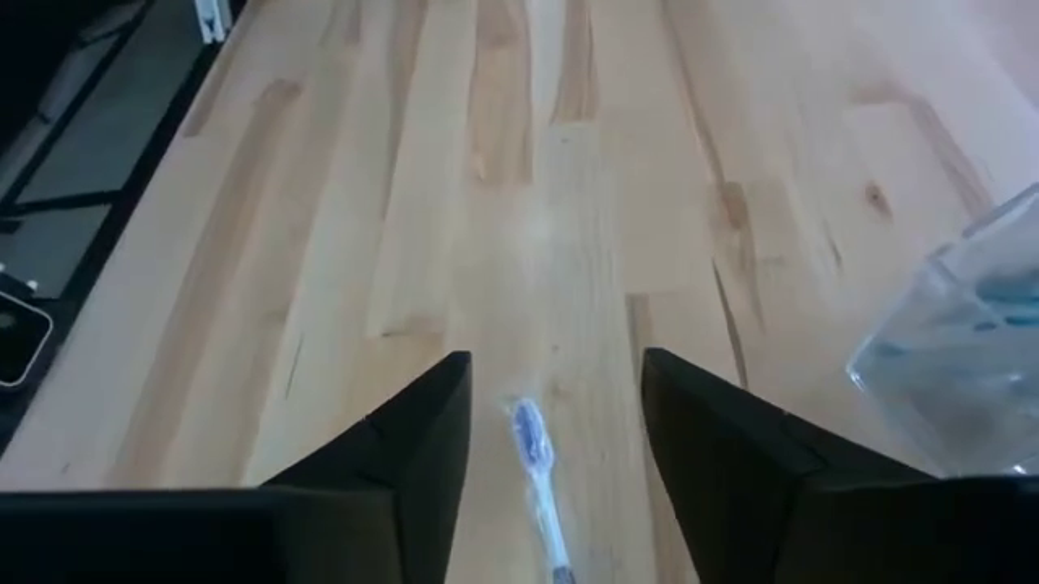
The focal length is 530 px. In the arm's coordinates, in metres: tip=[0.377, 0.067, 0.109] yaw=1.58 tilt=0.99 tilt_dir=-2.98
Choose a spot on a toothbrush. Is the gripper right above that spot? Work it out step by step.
Toothbrush: pixel (528, 422)
Spot straight below the gripper: (614, 509)
Error right in the picture: about -0.033 m
Error up in the picture: about 0.037 m
Picture right, in the arm's axes = (cos(yaw), sin(yaw)) = (cos(1.58), sin(1.58)) = (-0.009, 1.000)
Picture up, in the arm's axes = (-sin(yaw), cos(yaw)) = (-1.000, -0.009)
Move = error right * picture right + error up * picture up = -0.033 * (-0.009, 1.000) + 0.037 * (-1.000, -0.009) = (-0.037, -0.033) m
New position = tip + move = (0.377, 0.067) + (-0.037, -0.033) = (0.340, 0.034) m
Length of the move = sqrt((-0.037)^2 + (-0.033)^2) = 0.050 m
Lined up (within 0.02 m)? 0.050 >= 0.02, so no
